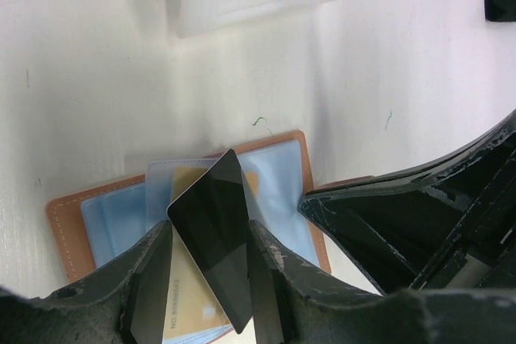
What is the fingertip distance to the gold card seen at (195, 315)?
A) 2.1 in B) 2.9 in C) 1.5 in
A)
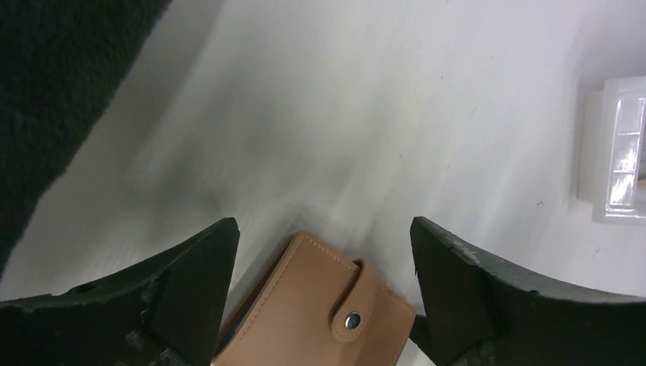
What is the fingertip distance to the round metal snap seen at (353, 319)?
A) 4.4 in B) 7.8 in C) 1.4 in D) 2.5 in
D)
